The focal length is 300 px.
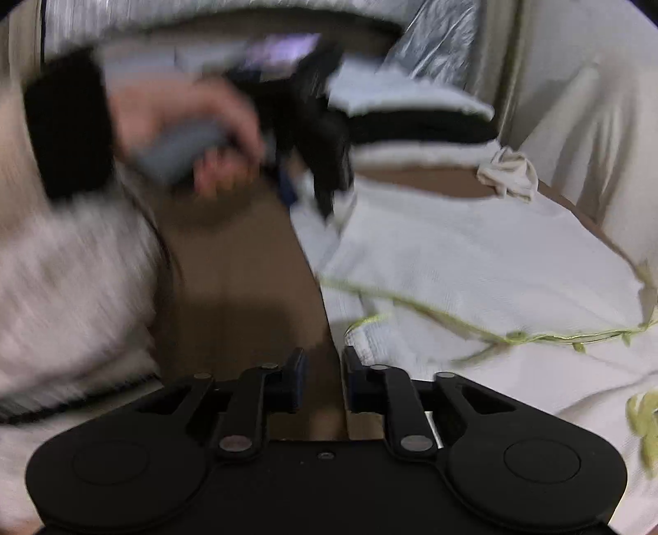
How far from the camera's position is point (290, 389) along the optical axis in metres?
0.09

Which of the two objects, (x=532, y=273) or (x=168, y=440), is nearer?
(x=168, y=440)

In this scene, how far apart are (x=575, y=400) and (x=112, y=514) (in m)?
0.28

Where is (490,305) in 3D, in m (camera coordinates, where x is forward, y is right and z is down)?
(0.235, 0.141, 0.012)

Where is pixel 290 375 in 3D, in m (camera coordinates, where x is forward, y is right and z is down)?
(0.098, -0.012, 0.027)

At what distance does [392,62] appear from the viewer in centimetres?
99.6

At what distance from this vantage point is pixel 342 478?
0.05m

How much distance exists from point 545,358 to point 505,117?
1320 millimetres

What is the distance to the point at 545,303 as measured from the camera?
24.3 cm

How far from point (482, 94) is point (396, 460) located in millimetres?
1466

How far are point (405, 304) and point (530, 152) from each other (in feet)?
3.15

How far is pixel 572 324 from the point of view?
22.7 cm

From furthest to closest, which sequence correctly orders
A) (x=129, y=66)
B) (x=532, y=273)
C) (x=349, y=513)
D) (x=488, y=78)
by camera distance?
1. (x=488, y=78)
2. (x=129, y=66)
3. (x=532, y=273)
4. (x=349, y=513)

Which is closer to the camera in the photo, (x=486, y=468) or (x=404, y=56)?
(x=486, y=468)

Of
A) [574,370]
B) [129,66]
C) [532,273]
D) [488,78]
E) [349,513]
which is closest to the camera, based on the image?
[349,513]

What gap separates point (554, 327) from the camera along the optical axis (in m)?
0.22

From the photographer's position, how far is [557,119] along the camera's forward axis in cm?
64.3

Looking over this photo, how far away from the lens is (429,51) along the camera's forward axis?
940 millimetres

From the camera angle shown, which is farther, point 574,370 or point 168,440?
point 574,370

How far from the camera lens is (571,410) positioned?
171 millimetres

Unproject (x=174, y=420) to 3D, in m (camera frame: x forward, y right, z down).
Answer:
(0.063, -0.036, 0.031)

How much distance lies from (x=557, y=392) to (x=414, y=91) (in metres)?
0.44

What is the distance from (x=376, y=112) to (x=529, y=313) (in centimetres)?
31.8
